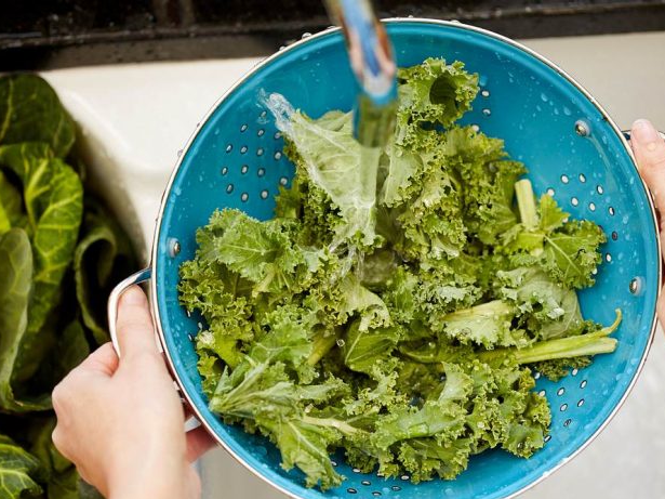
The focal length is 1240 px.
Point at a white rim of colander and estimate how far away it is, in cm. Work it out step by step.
Pixel: (158, 247)
Edges: (154, 307), (655, 230)
Size in pixels = sqrt((655 - 154)^2 + (307 - 230)^2) = 507 px
Real size: about 26.0 cm
Distance = focal length * real size / size in pixels = 1240 * 26.0 / 507 = 63.6 cm
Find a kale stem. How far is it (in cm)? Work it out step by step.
Pixel: (563, 346)
Edges: (481, 357), (615, 339)
Size in pixels = sqrt((615 - 481)^2 + (357 - 339)^2) = 135 px
Real size: about 7.5 cm
Distance = focal length * real size / size in pixels = 1240 * 7.5 / 135 = 68.9 cm
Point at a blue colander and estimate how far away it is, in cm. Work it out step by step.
Pixel: (532, 140)
Edges: (169, 183), (653, 296)
Size in pixels = sqrt((653 - 169)^2 + (296 - 183)^2) = 497 px
Real size: about 27.1 cm
Distance = focal length * real size / size in pixels = 1240 * 27.1 / 497 = 67.6 cm
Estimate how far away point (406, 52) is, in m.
0.686
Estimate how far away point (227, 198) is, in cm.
69.9
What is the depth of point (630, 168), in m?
0.661
